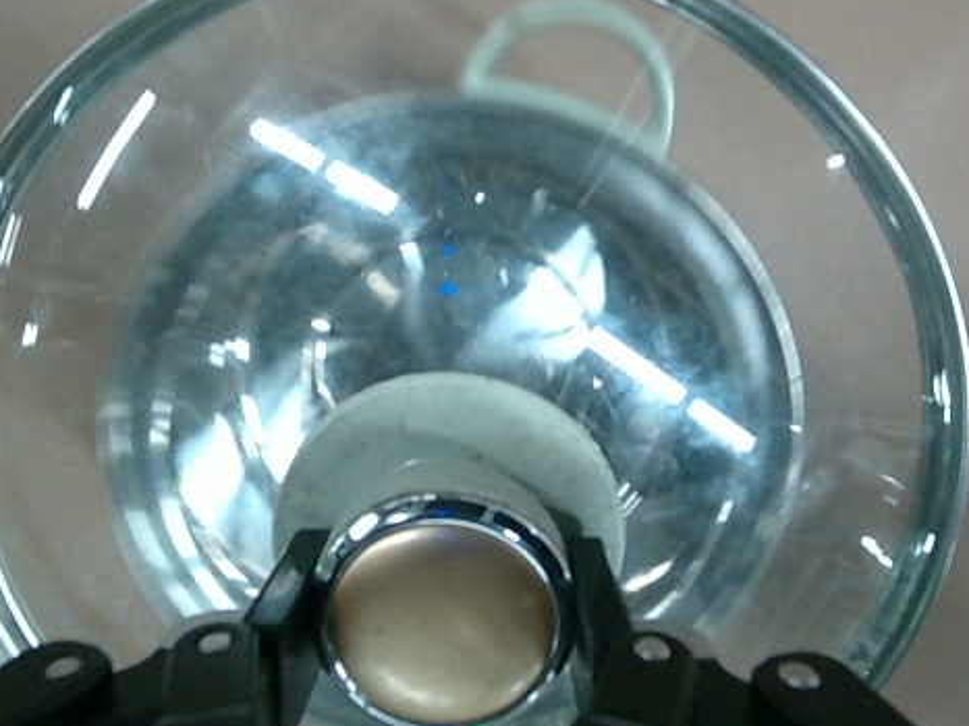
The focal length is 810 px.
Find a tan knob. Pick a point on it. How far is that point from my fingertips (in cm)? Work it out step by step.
Where the fingertips would meet: at (449, 605), depth ≈ 16.4 cm
Tan knob: at (440, 615), depth ≈ 13.4 cm
Forward = object depth − fingertip depth = 13.4 − 16.4 = -3.0 cm
Right of the fingertips ≈ 0.0 cm
Down from the fingertips ≈ -1.0 cm
Total distance = √(forward² + right² + down²) = √((-3.0)² + 0.0² + (-1.0)²) = 3.2 cm
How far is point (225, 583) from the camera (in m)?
0.224
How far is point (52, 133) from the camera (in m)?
0.173
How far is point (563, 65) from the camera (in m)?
0.377
